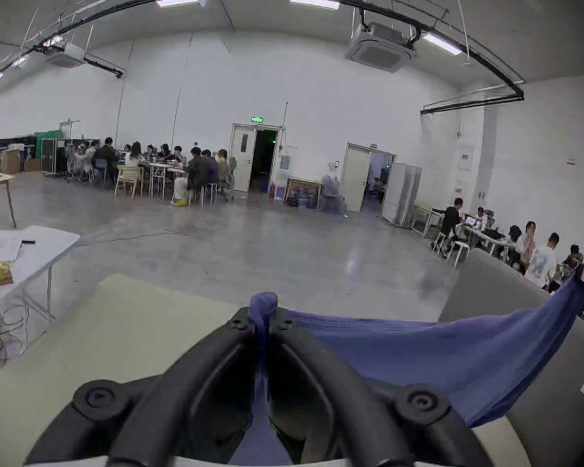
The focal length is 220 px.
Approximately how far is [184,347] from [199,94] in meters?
7.199

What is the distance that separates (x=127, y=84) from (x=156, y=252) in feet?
23.760

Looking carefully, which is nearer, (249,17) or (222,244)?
(222,244)

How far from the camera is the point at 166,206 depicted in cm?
399.2

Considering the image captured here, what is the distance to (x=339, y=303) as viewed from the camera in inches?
86.31

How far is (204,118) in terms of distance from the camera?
5888 millimetres

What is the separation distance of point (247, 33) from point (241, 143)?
3.718 meters

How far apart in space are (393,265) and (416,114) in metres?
5.772

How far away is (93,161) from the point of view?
3.629 meters

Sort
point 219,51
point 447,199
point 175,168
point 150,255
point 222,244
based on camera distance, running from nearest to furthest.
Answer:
point 150,255 < point 222,244 < point 175,168 < point 219,51 < point 447,199

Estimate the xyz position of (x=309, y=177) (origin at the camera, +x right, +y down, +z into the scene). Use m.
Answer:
(0.546, -1.706, 6.722)

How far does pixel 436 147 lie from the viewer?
6.524 m

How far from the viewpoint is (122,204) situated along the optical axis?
3.493 metres

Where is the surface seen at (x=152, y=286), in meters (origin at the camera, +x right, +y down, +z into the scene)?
(-0.723, 0.295, 1.014)

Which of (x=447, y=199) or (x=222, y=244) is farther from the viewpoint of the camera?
(x=447, y=199)

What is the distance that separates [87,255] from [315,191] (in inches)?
224.15

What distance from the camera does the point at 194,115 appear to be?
229.06 inches

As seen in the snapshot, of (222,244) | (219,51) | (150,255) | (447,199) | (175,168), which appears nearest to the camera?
(150,255)

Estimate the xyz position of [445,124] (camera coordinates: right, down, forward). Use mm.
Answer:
(5623, -3659, 6255)

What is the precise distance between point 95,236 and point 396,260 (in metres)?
4.676

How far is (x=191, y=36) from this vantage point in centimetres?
483.2

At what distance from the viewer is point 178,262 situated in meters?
2.218

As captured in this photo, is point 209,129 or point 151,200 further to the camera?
point 209,129
